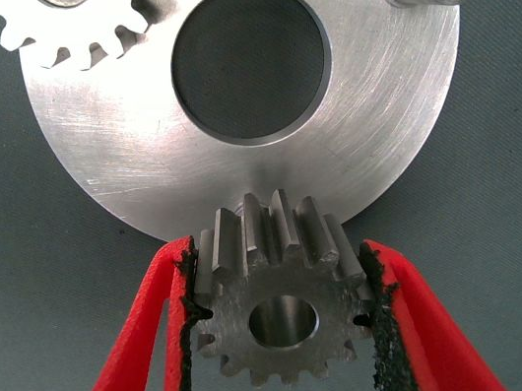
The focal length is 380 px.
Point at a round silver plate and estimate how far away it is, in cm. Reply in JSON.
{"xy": [116, 124], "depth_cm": 12.2}
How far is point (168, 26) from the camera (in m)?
0.113
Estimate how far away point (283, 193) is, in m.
0.099
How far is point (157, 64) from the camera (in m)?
0.116
